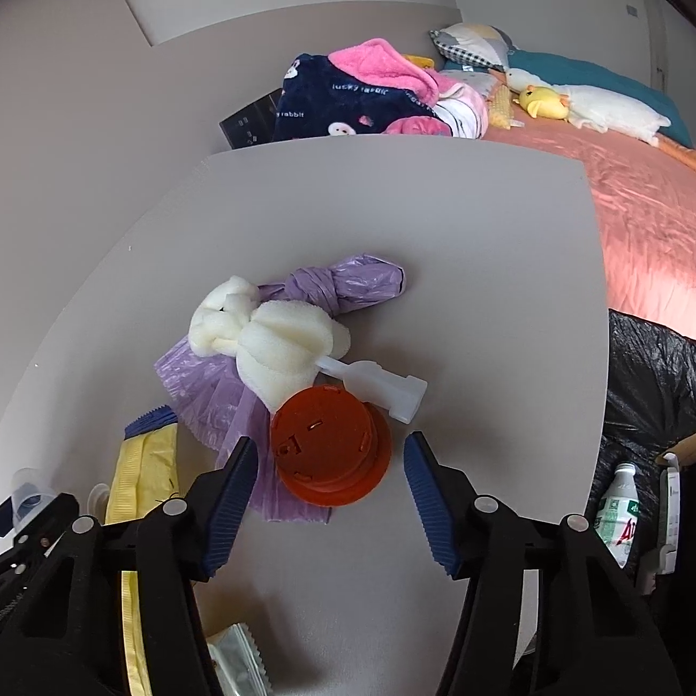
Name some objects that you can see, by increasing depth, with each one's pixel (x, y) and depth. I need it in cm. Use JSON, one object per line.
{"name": "orange plastic lid", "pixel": [330, 447], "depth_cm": 10.3}
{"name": "yellow packet", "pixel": [145, 476], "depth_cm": 11.3}
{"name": "white plastic piece", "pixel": [367, 381], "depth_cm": 12.3}
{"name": "white plastic piece", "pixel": [99, 496], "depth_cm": 12.7}
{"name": "purple plastic bag", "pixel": [208, 395], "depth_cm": 15.4}

